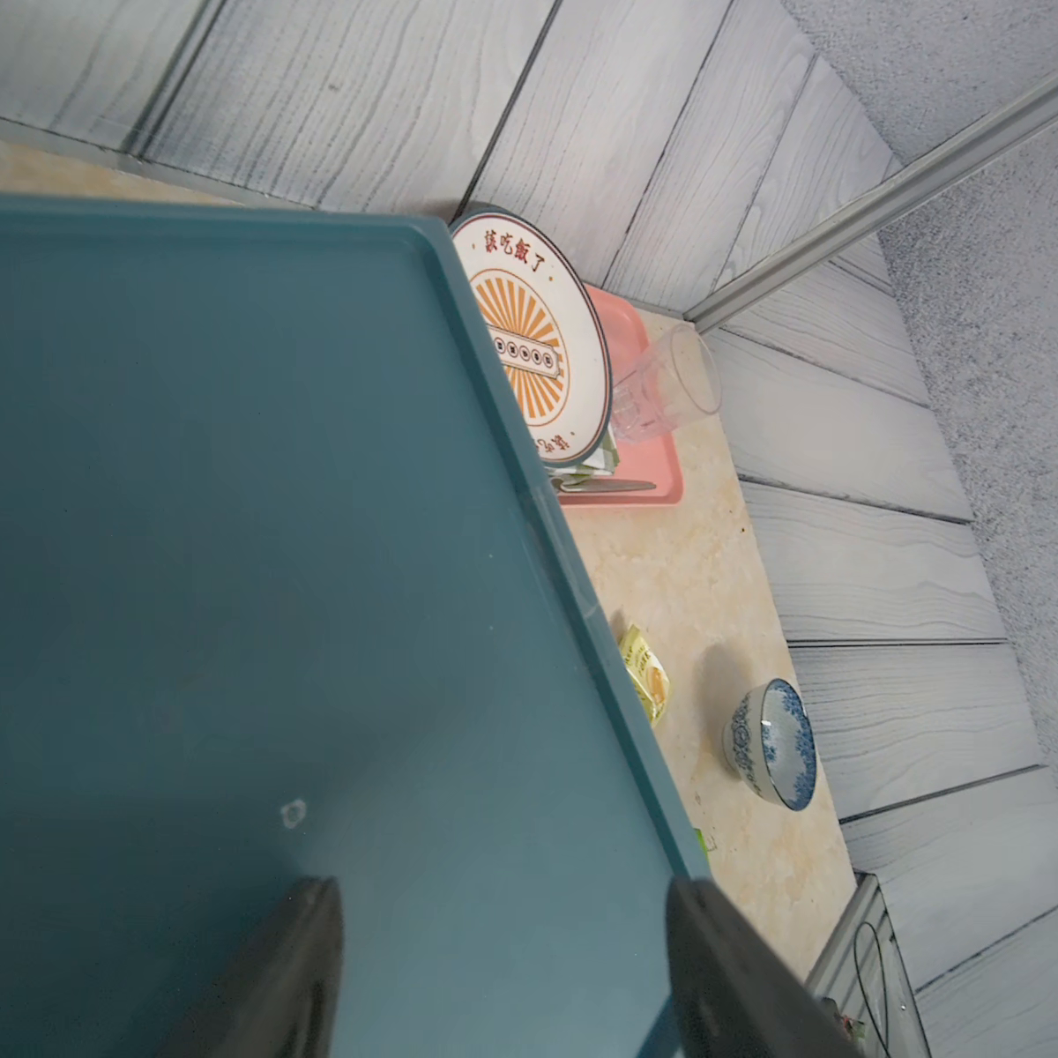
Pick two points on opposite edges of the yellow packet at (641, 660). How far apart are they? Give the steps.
True span: about 7.5 cm
Edges: (628, 629), (663, 711)
Apparent span = sqrt((663 - 628)^2 + (711 - 629)^2) = 89 px
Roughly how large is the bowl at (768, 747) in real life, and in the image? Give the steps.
True span: about 11.6 cm
Edges: (749, 691), (791, 809)
Apparent span = sqrt((791 - 749)^2 + (809 - 691)^2) = 125 px
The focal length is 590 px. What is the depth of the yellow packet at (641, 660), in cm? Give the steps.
Distance from the camera = focal length * true span / apparent span = 590 * 7.5 / 89 = 49.7 cm
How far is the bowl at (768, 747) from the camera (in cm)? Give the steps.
Distance from the camera = focal length * true span / apparent span = 590 * 11.6 / 125 = 54.8 cm
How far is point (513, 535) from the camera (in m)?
0.161
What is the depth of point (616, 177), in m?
0.508
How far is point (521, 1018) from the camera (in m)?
0.117
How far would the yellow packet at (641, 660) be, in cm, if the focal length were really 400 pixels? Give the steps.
Distance from the camera = focal length * true span / apparent span = 400 * 7.5 / 89 = 33.7 cm
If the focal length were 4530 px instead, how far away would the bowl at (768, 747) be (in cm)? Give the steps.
Distance from the camera = focal length * true span / apparent span = 4530 * 11.6 / 125 = 420.4 cm
